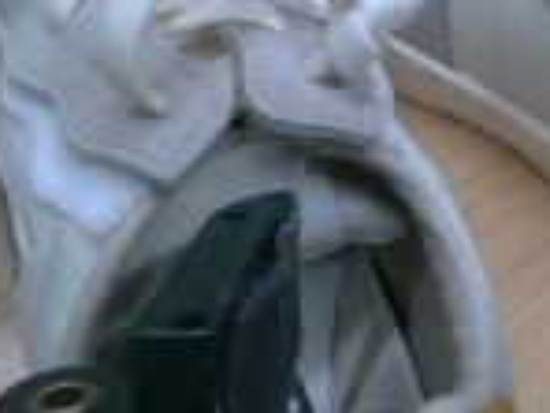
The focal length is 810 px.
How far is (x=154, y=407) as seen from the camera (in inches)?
2.83

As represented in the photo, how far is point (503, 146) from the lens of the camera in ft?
0.61

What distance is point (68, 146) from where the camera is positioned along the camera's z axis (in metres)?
0.11

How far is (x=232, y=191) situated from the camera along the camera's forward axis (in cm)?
9.6

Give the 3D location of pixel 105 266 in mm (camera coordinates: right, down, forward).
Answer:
(-18, 7, 93)

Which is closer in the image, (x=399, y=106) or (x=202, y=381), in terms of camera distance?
(x=202, y=381)

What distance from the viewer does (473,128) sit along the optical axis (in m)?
0.19

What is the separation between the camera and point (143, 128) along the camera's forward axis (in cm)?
10.9

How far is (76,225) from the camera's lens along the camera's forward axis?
10.7 cm

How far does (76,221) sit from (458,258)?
0.05 metres

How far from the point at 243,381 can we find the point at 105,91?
0.05 m

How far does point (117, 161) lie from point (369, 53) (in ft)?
0.12

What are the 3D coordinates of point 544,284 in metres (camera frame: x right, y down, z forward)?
(0.060, 0.017, 0.171)

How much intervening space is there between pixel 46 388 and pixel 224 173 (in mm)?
34

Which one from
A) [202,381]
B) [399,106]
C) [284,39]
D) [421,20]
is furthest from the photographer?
[399,106]

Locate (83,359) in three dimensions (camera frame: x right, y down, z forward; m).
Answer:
(-0.020, 0.016, 0.089)

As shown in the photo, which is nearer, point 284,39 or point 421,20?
point 284,39

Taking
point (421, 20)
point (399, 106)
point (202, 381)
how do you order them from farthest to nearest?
point (399, 106)
point (421, 20)
point (202, 381)

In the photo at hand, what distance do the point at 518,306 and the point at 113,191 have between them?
0.320 feet

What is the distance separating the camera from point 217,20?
0.365ft

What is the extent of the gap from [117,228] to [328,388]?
0.05 m

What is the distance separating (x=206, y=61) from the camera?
11.1 centimetres
